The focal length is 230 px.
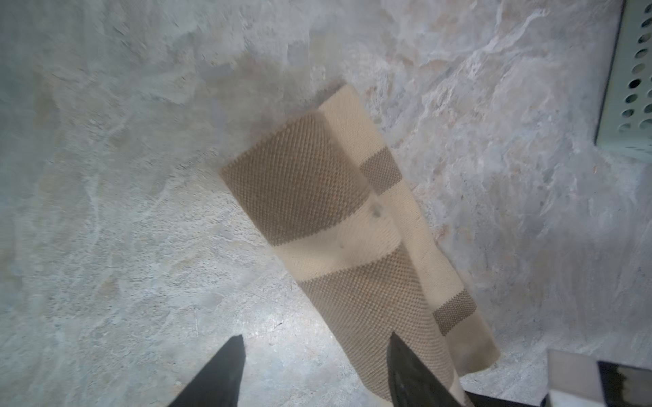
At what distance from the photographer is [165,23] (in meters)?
0.167

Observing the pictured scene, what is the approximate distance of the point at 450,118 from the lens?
224mm

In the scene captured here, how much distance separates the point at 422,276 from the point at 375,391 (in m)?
0.107

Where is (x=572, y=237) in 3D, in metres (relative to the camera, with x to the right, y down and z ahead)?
(0.305, 0.030, 0.274)

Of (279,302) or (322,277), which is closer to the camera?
(322,277)

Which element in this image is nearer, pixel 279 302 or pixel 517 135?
pixel 279 302

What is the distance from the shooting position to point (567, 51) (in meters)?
0.248

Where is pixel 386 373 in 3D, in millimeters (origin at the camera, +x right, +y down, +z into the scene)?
(47, 106, 159)

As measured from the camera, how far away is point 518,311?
0.869 feet

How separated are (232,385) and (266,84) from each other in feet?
0.612

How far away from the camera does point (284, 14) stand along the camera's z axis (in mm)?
184

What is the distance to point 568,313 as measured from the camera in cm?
28.3

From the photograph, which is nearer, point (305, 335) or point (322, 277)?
point (322, 277)

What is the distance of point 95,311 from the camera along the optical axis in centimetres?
17.1

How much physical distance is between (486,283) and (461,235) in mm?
64

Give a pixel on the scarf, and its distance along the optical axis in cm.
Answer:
(317, 197), 13.6 cm

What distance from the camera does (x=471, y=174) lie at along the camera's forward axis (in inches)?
9.24

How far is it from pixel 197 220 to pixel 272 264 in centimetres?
6.9
